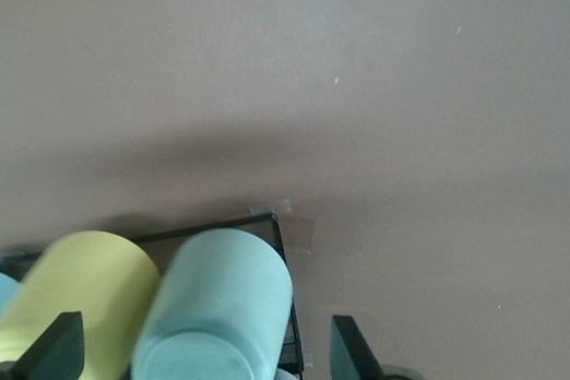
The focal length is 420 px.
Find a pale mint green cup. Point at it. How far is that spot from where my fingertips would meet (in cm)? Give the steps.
Where the fingertips would meet: pixel (210, 324), depth ≈ 16.4 cm
Pale mint green cup: pixel (208, 348), depth ≈ 17.4 cm
Forward = object depth - fingertip depth = 17.4 - 16.4 = 1.0 cm
Right of the fingertips ≈ -0.2 cm
Down from the fingertips ≈ 1.4 cm
Straight-line distance = sqrt(forward^2 + right^2 + down^2) = sqrt(1.0^2 + (-0.2)^2 + 1.4^2) = 1.7 cm
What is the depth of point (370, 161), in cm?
31.0
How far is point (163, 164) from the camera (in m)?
0.316
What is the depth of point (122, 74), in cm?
30.4
